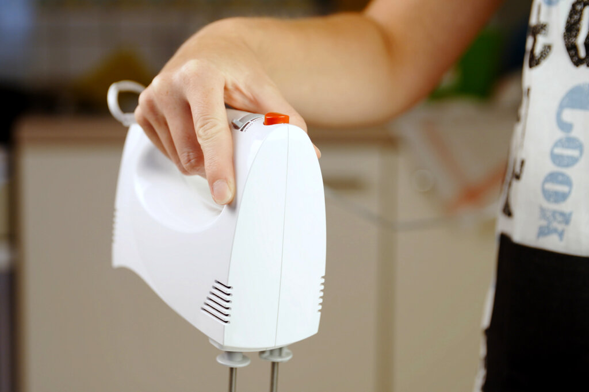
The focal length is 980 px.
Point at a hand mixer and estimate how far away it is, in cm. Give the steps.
Position in the image: (232, 241)
Opposite edges: (126, 80), (291, 356)
Size in pixels = √((291 − 126)² + (356 − 80)²) = 322 px
Real size ≈ 19.0 cm
Distance = focal length × real size / size in pixels = 980 × 19.0 / 322 = 57.8 cm
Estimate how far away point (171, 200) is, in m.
0.678
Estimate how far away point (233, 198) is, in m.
0.567
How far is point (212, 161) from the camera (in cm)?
57.4
